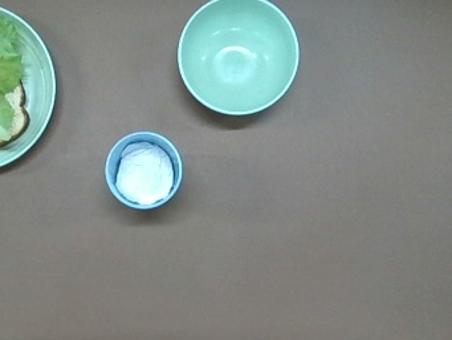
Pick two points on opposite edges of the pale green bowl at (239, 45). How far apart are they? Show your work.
Real size ≈ 13.6 cm
Opposite edges: (178, 55), (298, 55)
Size in the image = 298 − 178 = 120 px
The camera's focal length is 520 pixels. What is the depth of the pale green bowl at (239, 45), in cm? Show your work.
Depth = focal length × real size / size in the image = 520 × 13.6 / 120 = 58.9 cm
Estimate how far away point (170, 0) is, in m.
0.625
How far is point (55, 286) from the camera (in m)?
0.636
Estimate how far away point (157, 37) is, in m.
0.626
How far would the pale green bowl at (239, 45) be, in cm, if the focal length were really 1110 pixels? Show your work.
Depth = focal length × real size / size in the image = 1110 × 13.6 / 120 = 125.8 cm
